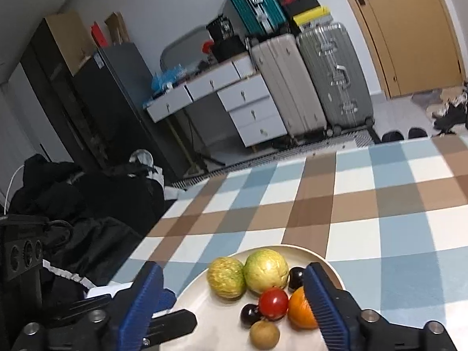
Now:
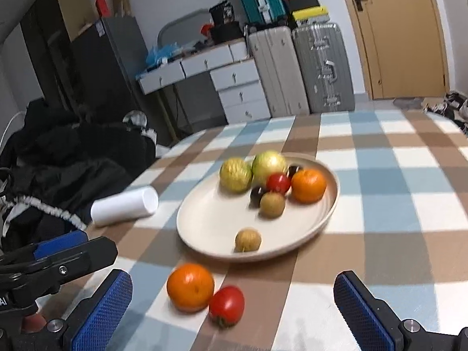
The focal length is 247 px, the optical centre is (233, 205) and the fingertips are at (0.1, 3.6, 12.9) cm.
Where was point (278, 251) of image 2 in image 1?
out of view
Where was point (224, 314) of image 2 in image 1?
out of view
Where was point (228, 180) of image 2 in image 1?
[216, 289]
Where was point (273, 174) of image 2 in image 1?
[266, 290]
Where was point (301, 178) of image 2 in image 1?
[297, 305]
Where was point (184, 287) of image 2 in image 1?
out of view
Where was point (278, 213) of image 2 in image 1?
[272, 345]
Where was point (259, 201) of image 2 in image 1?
[251, 327]
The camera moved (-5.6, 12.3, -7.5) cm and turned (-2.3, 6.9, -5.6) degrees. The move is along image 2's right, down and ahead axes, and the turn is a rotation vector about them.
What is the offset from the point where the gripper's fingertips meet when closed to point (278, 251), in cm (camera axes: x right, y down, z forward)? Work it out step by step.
Match in image 1: out of view, so can't triangulate
Depth ≈ 23.4 cm
Right of the camera = (x - centre x) · depth / focal length = (278 - 233) · 23.4 / 247 = 4.3 cm
Down from the camera = (y - centre y) · depth / focal length = (251 - 205) · 23.4 / 247 = 4.4 cm
Offset = (right, down, depth) - fingertips = (4.3, 4.4, 23.4) - (0.1, 3.6, 12.9) = (4.2, 0.8, 10.5) cm
Between the fingers? no
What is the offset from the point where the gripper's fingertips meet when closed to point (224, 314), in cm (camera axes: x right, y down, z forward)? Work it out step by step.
Match in image 1: out of view, so can't triangulate
Depth ≈ 19.3 cm
Right of the camera ≈ -0.7 cm
Down from the camera ≈ 9.1 cm
Offset = (right, down, depth) - fingertips = (-0.7, 9.1, 19.3) - (0.1, 3.6, 12.9) = (-0.8, 5.5, 6.4) cm
Between the fingers? no
